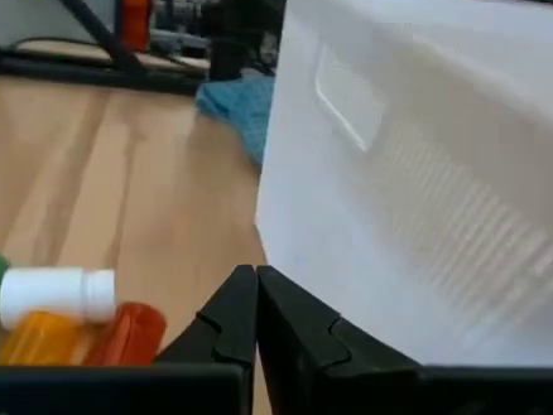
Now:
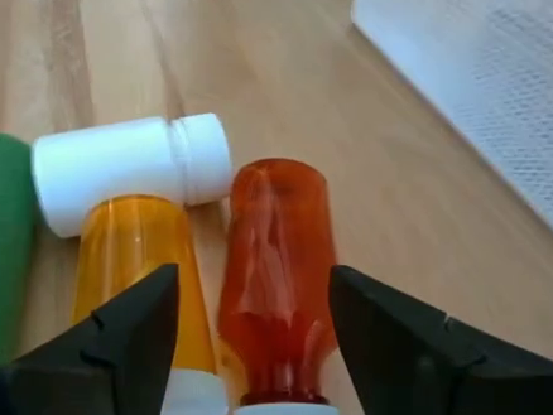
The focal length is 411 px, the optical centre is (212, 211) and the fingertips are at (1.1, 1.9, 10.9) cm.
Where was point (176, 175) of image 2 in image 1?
[80, 305]
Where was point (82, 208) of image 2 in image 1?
[20, 314]
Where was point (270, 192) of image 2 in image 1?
[130, 322]
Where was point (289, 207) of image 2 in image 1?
[140, 331]
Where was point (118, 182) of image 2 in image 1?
[45, 303]
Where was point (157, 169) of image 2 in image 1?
[69, 300]
